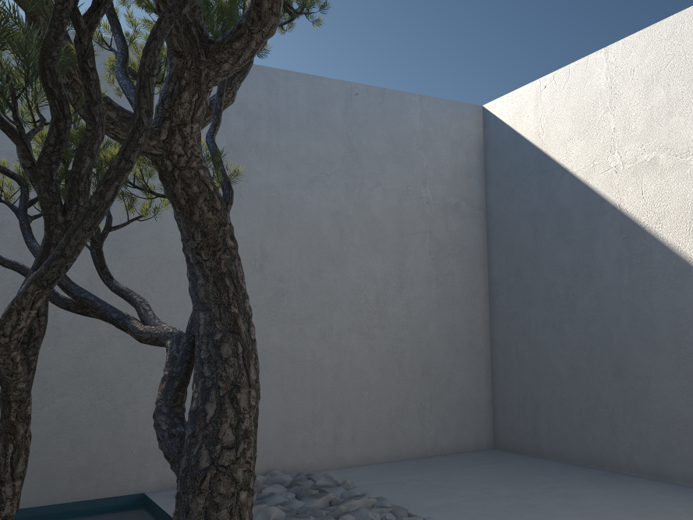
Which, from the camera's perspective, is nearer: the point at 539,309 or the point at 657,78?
the point at 657,78

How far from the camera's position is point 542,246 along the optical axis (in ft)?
16.3

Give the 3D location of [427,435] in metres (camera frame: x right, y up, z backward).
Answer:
(0.61, -1.31, -5.08)

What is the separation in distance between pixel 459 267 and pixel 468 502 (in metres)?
2.18

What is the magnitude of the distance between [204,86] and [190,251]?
341 millimetres

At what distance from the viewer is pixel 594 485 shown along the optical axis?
393cm

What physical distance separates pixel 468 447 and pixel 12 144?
12.3 feet

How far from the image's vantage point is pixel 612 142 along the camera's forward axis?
4477 mm

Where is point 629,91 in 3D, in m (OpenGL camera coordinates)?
(1.78, 1.06, -4.38)

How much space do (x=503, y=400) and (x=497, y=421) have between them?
188 mm

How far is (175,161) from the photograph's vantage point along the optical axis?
4.76 feet

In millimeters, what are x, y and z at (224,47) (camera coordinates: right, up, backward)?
(-234, 406, -1362)

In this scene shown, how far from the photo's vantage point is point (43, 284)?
0.94m

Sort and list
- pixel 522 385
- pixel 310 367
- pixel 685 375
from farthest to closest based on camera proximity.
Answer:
pixel 522 385
pixel 310 367
pixel 685 375

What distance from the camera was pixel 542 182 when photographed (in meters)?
5.02

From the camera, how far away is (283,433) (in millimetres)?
4543

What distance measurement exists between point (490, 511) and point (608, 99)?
275 centimetres

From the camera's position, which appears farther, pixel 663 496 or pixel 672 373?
pixel 672 373

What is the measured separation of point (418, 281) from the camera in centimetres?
519

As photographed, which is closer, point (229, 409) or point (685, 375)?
point (229, 409)

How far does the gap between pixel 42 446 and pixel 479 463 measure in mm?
2799

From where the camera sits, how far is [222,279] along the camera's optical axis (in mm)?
1472

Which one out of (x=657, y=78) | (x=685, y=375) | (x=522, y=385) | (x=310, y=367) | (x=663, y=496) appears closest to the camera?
(x=663, y=496)
